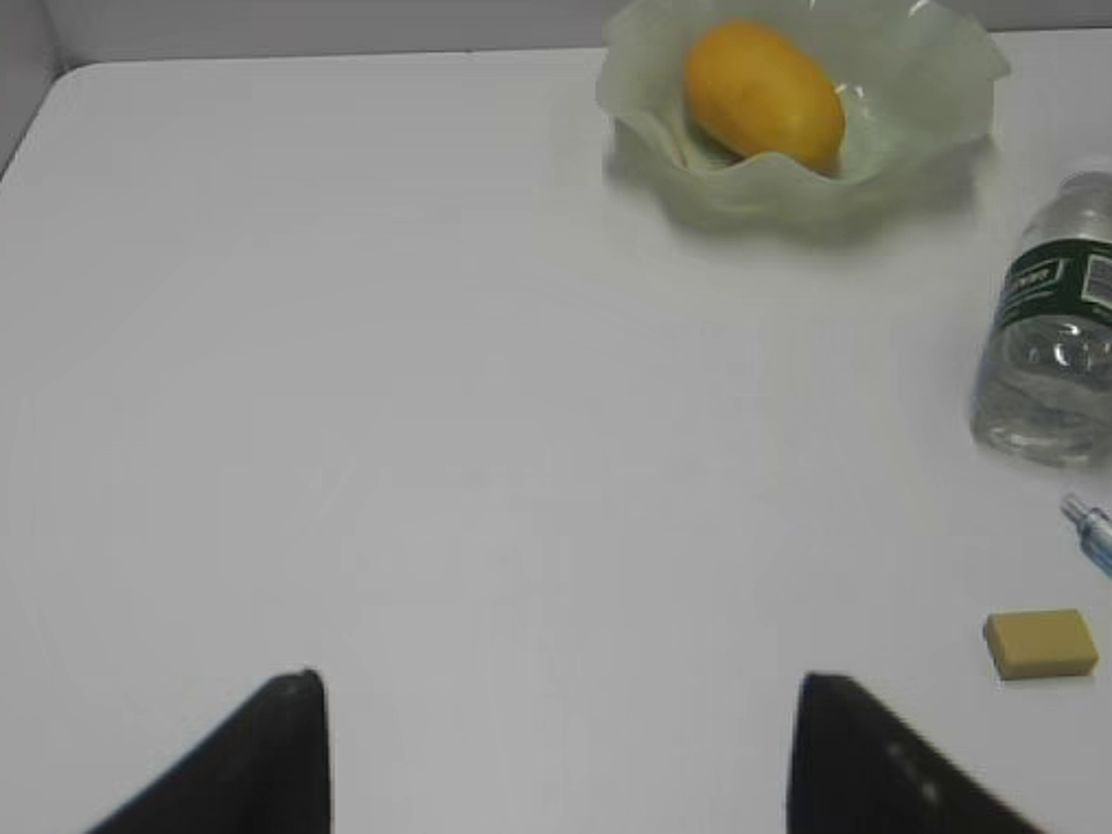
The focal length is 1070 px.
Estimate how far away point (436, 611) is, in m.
0.41
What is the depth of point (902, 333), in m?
0.50
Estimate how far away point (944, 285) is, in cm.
52.5
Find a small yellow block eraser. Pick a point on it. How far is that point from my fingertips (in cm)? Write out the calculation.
Where the fingertips would meet: at (556, 783), depth ≈ 12.0 cm
Small yellow block eraser: at (1029, 642), depth ≈ 38.1 cm
Forward = object depth − fingertip depth = 38.1 − 12.0 = 26.1 cm
Right of the fingertips ≈ 17.2 cm
Down from the fingertips ≈ 2.7 cm
Straight-line distance = √(forward² + right² + down²) = √(26.1² + 17.2² + 2.7²) = 31.4 cm
